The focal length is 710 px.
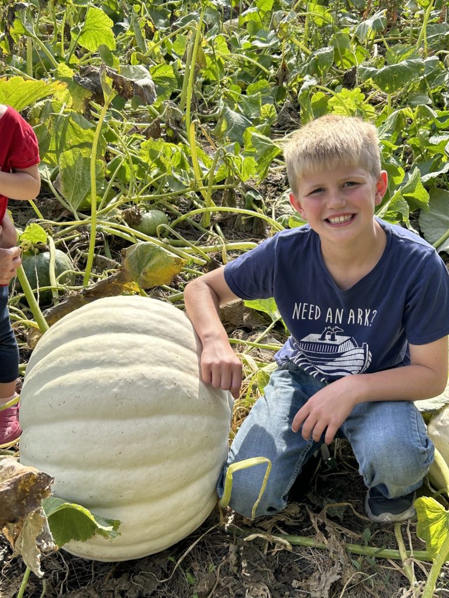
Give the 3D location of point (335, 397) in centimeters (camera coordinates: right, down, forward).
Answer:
(24, 21, 152)

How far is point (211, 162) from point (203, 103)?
1024mm

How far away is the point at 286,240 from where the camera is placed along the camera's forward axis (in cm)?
171

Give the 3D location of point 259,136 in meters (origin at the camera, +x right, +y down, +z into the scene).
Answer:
(0.13, -0.61, 2.67)

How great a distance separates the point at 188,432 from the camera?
4.77 feet

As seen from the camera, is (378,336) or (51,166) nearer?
(378,336)

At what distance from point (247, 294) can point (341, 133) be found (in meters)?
0.46

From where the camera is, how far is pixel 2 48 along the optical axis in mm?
3352

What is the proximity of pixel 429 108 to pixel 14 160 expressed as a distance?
1.83 m

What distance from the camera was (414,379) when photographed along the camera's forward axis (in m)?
1.53

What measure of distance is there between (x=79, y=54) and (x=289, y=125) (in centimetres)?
120

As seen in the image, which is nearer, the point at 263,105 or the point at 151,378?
the point at 151,378

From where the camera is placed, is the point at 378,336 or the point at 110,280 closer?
the point at 378,336

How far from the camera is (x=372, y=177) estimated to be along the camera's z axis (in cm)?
157

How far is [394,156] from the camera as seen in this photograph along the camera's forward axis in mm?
2746

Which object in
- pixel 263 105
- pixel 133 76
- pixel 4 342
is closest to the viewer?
pixel 4 342

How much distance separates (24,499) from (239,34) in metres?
3.56

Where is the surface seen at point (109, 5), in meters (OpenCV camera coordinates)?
(-0.67, -1.70, 4.12)

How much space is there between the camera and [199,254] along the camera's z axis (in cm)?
254

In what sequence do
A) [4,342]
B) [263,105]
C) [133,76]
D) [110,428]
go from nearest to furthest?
[110,428]
[4,342]
[133,76]
[263,105]

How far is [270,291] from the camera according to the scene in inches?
69.3

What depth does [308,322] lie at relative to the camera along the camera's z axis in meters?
1.69

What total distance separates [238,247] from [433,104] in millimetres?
1392
